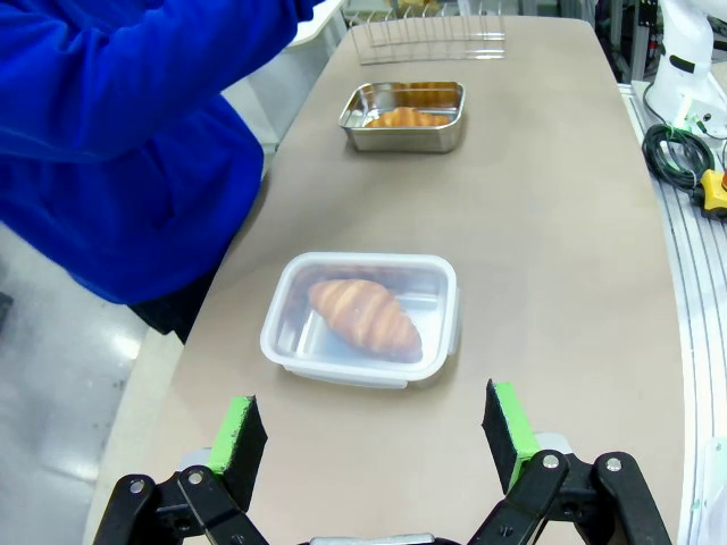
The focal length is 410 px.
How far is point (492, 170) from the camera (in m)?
0.542
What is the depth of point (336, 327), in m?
0.434
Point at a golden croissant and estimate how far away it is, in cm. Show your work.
Pixel: (359, 309)
Edge pixels: (347, 341), (392, 295)
Span in pixels = sqrt((392 - 347)^2 + (341 - 295)^2) = 64 px
Actual span: about 6.8 cm
Distance from the camera = focal length * actual span / span in pixels = 410 * 6.8 / 64 = 43.6 cm
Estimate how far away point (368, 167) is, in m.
0.604
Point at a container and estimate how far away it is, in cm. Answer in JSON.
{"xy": [433, 97], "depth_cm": 61.8}
